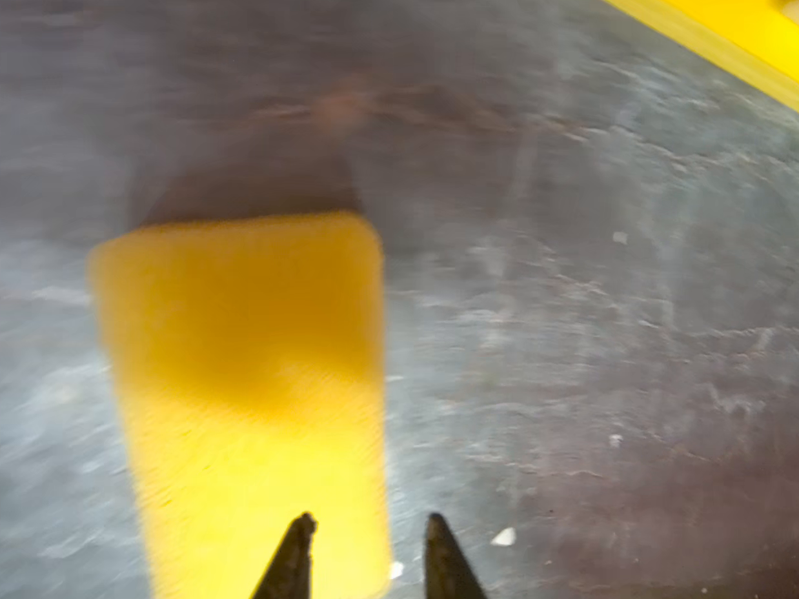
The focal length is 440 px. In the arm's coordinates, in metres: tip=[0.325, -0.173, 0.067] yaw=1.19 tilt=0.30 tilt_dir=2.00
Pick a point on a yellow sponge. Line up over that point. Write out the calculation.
Yellow sponge: pixel (248, 377)
Where the gripper would land: (342, 461)
Offset right in the picture: about -0.024 m
Offset up in the picture: about 0.026 m
Picture right, in the arm's axes = (cos(yaw), sin(yaw)) = (cos(1.19), sin(1.19)) = (0.372, 0.928)
Picture up, in the arm's axes = (-sin(yaw), cos(yaw)) = (-0.928, 0.372)
Move = offset right * picture right + offset up * picture up = -0.024 * (0.372, 0.928) + 0.026 * (-0.928, 0.372) = (-0.033, -0.013) m
Goal = tip + move = (0.325, -0.173) + (-0.033, -0.013) = (0.292, -0.186) m
Distance to move = sqrt((-0.033)^2 + (-0.013)^2) = 0.035 m
Lined up already (within 0.02 m)? 0.035 >= 0.02, so no
